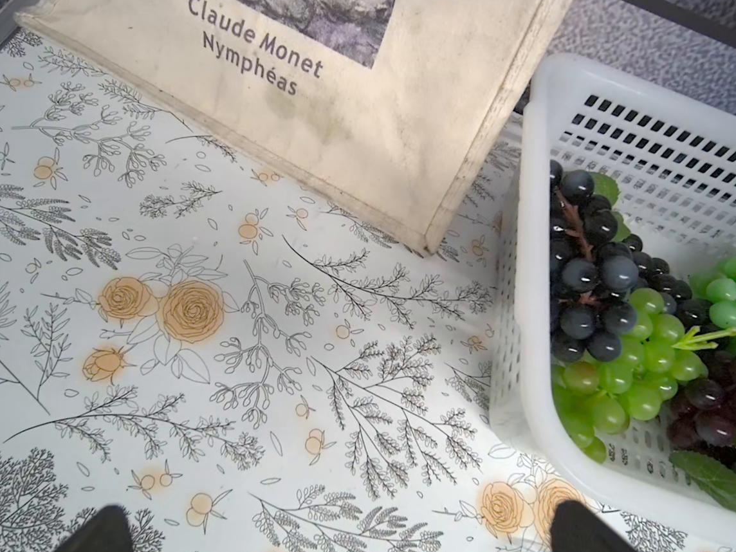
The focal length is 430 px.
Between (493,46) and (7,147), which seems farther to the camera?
(7,147)

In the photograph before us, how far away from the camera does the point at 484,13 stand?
24.3cm

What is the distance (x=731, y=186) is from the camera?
13.61 inches

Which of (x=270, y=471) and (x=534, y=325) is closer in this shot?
(x=534, y=325)

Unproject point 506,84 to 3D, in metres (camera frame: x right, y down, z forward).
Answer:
(0.080, -0.105, 0.262)

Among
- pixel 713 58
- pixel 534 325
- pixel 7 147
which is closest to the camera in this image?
pixel 534 325

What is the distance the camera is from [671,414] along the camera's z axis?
326 millimetres

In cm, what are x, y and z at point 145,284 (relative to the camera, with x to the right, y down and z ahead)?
(-14.0, 0.5, 26.2)

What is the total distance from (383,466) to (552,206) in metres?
0.184

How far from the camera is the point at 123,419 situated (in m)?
0.229

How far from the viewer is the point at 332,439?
258 millimetres

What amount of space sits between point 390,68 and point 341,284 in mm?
137

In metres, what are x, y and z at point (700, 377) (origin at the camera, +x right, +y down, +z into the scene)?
(0.212, 0.061, 0.297)

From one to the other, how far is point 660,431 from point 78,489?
36.6 centimetres

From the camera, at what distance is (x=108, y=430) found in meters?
0.225

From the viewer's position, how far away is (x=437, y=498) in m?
0.261

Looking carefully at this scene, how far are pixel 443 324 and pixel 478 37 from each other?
17.0 cm

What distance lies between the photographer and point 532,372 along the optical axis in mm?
192

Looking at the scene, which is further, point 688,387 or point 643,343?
point 688,387

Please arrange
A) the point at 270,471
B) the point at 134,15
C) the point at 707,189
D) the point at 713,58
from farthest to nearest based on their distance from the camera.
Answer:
the point at 713,58 > the point at 707,189 > the point at 134,15 > the point at 270,471

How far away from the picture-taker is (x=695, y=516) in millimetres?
185

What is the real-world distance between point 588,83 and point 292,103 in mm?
200

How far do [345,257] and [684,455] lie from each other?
0.800 feet
